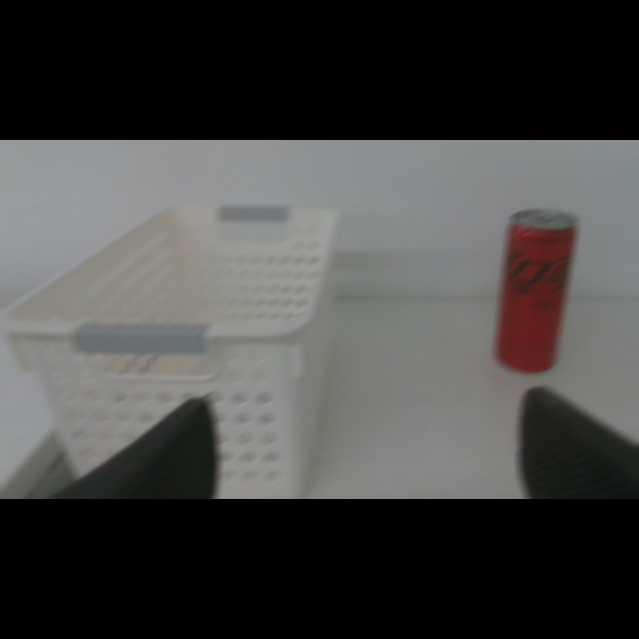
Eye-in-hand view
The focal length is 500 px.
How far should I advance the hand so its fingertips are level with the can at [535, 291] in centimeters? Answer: roughly 29.4 centimeters
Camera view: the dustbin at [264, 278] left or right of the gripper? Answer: left
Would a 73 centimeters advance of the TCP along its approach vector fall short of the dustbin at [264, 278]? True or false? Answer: false
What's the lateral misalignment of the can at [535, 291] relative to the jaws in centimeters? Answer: 15.2 centimeters to the right
